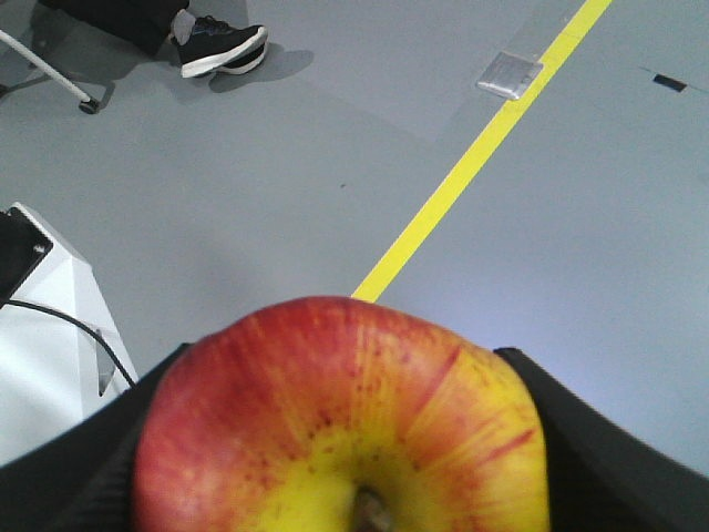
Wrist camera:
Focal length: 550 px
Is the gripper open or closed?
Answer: The gripper is partly open, with its fingers held apart around a piece of fruit.
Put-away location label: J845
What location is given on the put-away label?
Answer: Location J845
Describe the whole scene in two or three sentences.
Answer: A red and yellow apple fills the bottom of the view, with dark gripper parts on either side of it. Behind it is a grey floor crossed by a yellow line. A white piece of equipment with a black cable is on the left, and someone's dark shoes with white soles are near the top left.
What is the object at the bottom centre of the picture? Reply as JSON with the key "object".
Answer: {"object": "apple"}
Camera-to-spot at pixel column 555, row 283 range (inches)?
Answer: 43.1
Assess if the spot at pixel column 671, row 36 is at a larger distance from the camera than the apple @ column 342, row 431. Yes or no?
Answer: Yes
